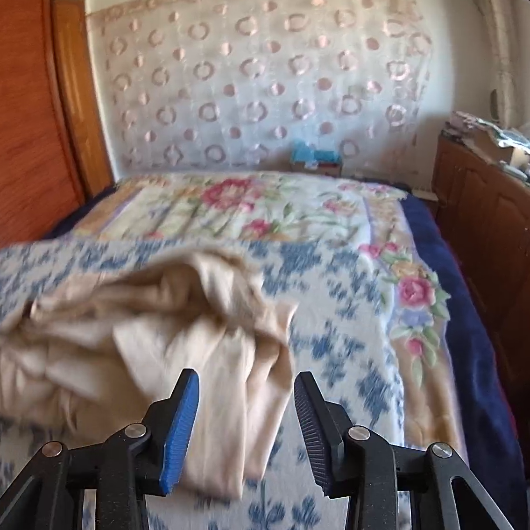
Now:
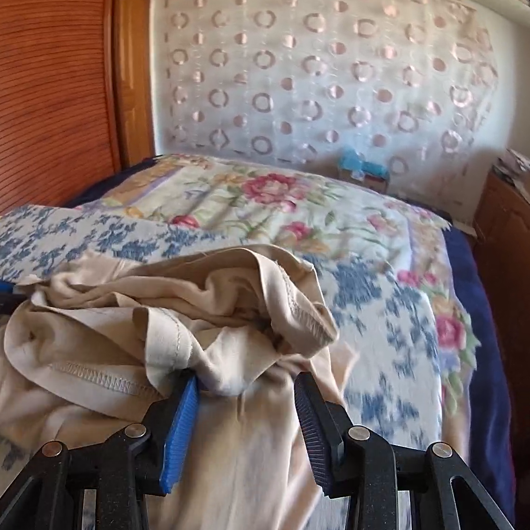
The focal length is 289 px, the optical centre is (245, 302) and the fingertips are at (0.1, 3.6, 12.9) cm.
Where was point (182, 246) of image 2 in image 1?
[149, 256]
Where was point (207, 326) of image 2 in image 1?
[171, 319]
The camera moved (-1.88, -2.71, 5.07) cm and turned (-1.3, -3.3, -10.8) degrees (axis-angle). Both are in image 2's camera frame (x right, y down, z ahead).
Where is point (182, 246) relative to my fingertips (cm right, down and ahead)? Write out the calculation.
Same point in image 1: (149, 256)
Lens distortion: too large to triangulate
Estimated depth ≈ 29.6 cm
Right of the camera ≈ -6.7 cm
Down from the camera ≈ -5.9 cm
From the fingertips = (right, down, depth) - fingertips = (-6.7, -5.9, 29.6) - (0.1, 3.6, 12.9) = (-6.8, -9.5, 16.7) cm
If I closed now, would that point be between the fingertips? no
